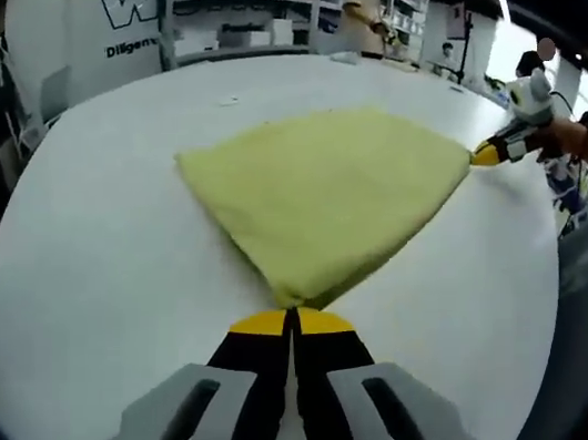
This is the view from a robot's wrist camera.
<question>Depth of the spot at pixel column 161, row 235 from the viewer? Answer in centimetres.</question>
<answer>I'd estimate 16.8 centimetres.</answer>
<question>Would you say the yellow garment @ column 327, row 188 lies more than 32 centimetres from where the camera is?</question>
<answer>nope</answer>
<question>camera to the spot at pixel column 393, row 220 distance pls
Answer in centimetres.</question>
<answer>Approximately 18.7 centimetres.</answer>
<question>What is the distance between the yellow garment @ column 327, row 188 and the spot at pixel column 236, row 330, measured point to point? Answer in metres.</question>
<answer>0.151 metres</answer>
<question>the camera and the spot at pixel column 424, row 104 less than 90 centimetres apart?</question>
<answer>yep</answer>
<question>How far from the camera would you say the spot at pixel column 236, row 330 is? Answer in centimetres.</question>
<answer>That's 9.0 centimetres.</answer>
